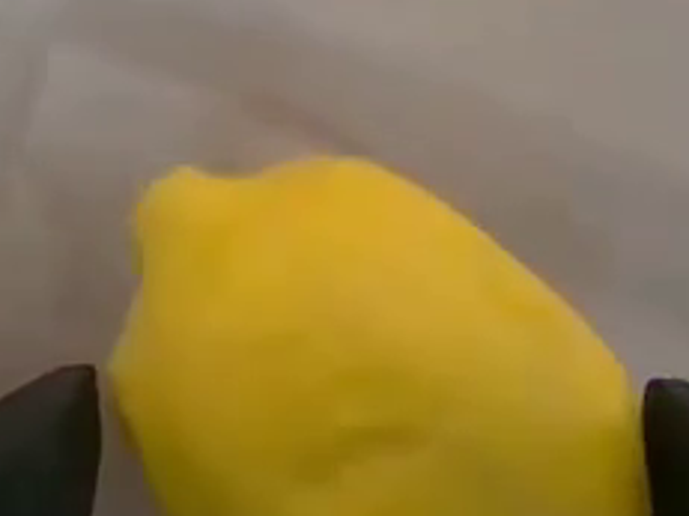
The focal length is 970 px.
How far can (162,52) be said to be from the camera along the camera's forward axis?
12.0cm

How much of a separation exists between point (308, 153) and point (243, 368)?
38mm

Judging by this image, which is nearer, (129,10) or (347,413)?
(347,413)

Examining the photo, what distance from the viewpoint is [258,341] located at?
0.314 ft

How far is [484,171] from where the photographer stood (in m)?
0.130

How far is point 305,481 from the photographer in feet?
0.315

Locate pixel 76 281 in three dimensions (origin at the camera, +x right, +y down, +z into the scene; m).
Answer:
(-0.034, 0.003, 0.121)

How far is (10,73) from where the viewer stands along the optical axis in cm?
11.7

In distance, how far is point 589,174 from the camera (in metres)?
0.132

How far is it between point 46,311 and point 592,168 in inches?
2.93

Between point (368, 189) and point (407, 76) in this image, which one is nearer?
point (368, 189)

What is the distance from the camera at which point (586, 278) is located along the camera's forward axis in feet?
0.439

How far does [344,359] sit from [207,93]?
44mm

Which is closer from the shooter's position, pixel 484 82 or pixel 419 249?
pixel 419 249

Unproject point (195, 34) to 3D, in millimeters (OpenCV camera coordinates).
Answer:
(-19, -28, 121)

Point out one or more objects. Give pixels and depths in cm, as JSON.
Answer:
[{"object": "yellow lemon", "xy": [377, 433], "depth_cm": 9.6}]

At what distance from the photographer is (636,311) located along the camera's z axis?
0.445 feet

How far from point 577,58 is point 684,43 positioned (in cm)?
1.5
